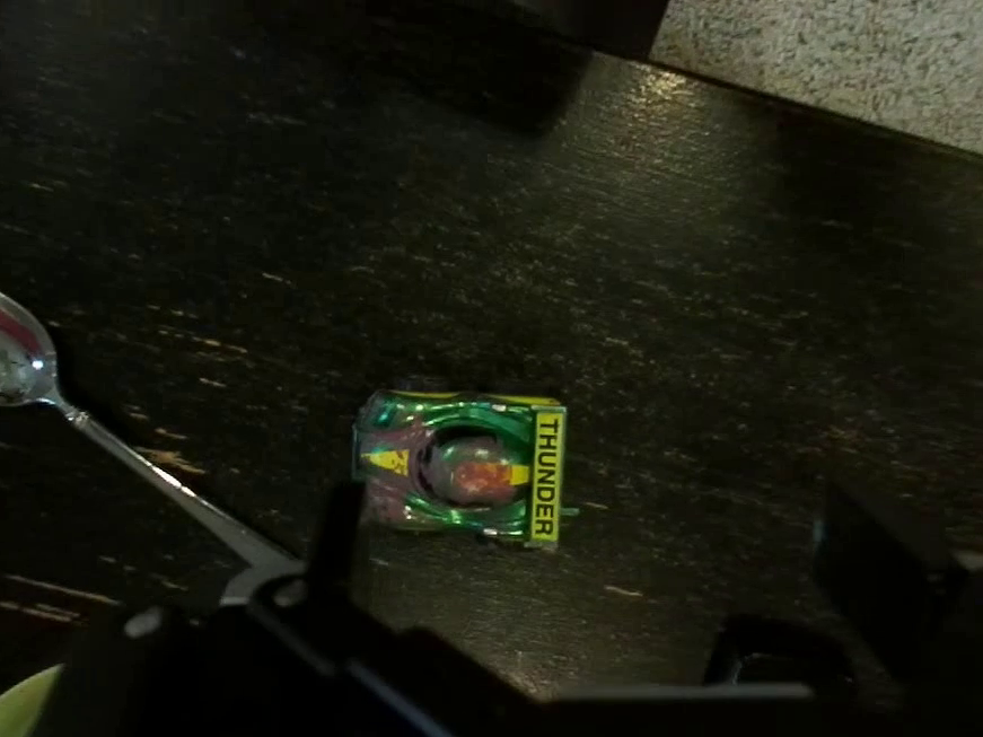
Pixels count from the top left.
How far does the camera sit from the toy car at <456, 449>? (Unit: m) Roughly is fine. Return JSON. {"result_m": 0.29}
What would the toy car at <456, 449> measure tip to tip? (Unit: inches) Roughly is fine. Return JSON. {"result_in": 3}
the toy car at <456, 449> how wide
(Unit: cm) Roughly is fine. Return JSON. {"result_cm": 5}
